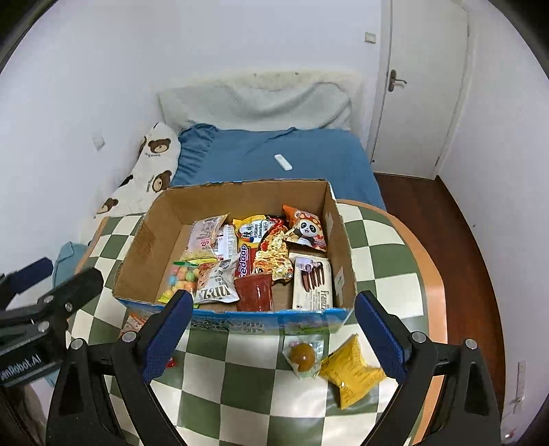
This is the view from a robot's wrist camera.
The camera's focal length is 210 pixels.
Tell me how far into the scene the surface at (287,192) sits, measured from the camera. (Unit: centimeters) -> The distance from the camera to the surface at (287,192) is 38.5 cm.
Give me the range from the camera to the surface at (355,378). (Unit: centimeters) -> The depth of the surface at (355,378) is 20.8 cm.
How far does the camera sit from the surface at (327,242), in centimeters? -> Measured from the camera, the surface at (327,242) is 36.6 cm away.
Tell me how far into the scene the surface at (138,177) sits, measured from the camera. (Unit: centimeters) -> The surface at (138,177) appears at a camera distance of 102.9 cm.
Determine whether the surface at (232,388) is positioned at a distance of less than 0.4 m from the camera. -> yep
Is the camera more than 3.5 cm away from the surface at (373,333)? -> yep
